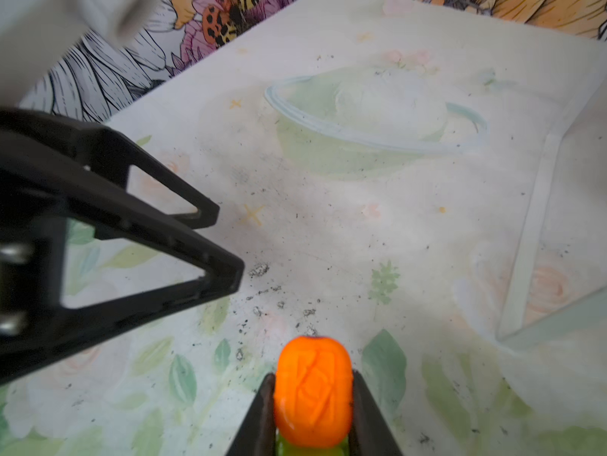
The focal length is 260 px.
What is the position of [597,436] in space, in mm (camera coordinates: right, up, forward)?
(167, -110, 132)

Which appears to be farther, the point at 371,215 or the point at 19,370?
the point at 371,215

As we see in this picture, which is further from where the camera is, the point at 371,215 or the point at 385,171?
the point at 385,171

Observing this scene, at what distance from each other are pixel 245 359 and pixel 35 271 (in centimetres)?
14.3

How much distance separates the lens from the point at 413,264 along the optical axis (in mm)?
202

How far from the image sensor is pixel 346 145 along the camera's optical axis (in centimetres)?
28.4

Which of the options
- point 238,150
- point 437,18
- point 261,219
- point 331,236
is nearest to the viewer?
point 331,236

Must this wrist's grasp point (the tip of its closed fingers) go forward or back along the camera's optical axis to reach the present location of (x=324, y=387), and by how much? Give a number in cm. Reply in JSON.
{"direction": "back", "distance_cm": 2.2}

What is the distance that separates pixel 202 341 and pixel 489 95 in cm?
37.4

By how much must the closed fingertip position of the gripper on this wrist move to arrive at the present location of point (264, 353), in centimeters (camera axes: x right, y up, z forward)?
(-3.1, -3.3, 9.7)

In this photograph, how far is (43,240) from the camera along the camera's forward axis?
0.236 ft

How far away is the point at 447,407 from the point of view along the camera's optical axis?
15.1cm

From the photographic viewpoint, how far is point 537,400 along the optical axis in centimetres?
14.4

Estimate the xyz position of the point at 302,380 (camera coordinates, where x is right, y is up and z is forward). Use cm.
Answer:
(0.0, -4.1, 7.1)

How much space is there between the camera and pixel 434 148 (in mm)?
260

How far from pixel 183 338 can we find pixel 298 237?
0.122 metres

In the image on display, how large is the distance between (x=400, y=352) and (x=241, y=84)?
1.260 feet

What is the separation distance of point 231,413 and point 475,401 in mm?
160

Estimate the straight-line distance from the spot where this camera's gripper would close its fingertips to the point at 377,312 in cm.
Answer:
11.0

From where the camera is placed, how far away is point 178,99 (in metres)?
0.395

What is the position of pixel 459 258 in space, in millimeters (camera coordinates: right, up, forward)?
(125, -23, 197)

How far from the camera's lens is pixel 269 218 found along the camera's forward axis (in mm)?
253

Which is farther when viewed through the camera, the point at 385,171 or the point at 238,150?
the point at 238,150

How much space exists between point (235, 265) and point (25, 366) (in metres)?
0.066

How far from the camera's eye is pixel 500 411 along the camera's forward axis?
14.5cm

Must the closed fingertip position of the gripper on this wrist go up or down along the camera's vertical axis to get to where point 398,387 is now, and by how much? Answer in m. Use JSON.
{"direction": "down", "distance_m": 0.044}

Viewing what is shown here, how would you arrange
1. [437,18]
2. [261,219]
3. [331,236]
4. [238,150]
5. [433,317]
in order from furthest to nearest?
[437,18] > [238,150] > [261,219] > [331,236] > [433,317]
